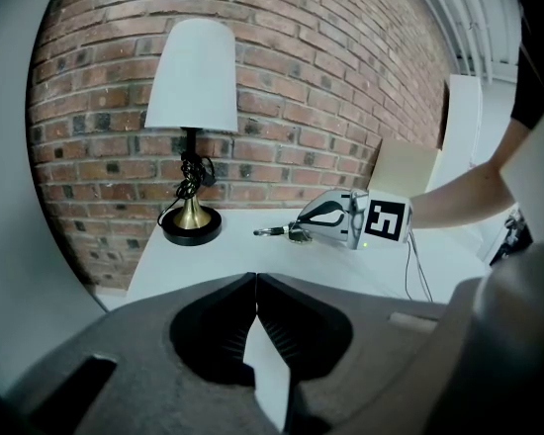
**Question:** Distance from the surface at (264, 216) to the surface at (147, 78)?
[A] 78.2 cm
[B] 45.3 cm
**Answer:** B

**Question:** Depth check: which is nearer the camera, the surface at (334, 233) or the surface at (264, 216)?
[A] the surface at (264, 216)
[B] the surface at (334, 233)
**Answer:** B

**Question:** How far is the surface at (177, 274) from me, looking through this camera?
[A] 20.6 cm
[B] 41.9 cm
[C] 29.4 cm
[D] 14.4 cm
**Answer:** A

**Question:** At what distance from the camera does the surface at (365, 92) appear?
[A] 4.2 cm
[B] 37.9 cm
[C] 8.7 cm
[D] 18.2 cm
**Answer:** B

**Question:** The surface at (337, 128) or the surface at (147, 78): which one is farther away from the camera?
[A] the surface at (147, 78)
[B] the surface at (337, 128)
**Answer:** B

